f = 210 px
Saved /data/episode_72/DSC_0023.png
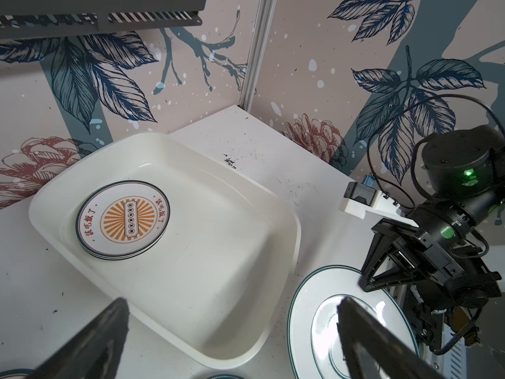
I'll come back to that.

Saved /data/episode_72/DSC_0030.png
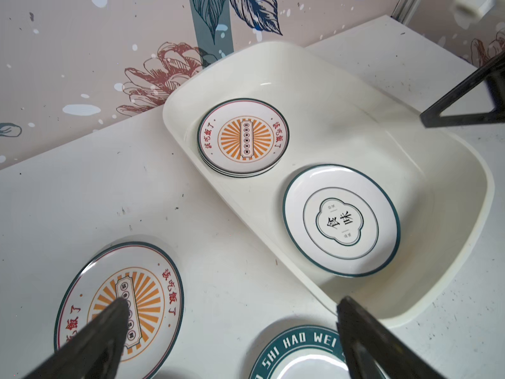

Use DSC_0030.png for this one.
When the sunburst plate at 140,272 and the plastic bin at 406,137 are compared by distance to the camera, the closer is the sunburst plate.
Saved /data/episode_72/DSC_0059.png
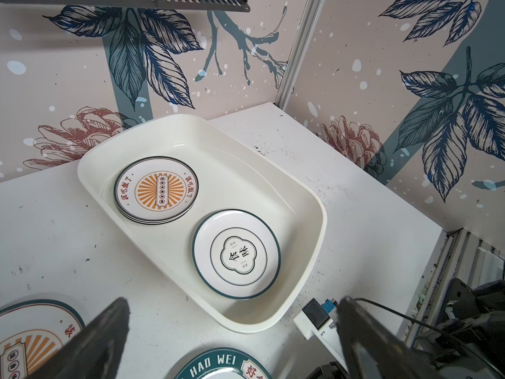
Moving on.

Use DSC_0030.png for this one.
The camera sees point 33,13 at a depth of 28.7cm.
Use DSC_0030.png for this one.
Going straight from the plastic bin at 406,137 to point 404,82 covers 24.0cm.
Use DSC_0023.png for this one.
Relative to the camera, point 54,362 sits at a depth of 5.7cm.
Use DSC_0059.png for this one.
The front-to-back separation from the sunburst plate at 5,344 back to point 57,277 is 6.4cm.
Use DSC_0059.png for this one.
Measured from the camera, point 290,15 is 70.5cm away.
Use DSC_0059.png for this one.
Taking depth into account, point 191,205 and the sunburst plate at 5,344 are 33.1cm apart.
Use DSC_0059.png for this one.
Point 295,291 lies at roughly 33.8cm from the camera.
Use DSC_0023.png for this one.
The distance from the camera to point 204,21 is 58.0cm.
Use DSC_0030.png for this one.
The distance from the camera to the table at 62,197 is 37.5cm.
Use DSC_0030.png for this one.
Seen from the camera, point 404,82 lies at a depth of 54.5cm.
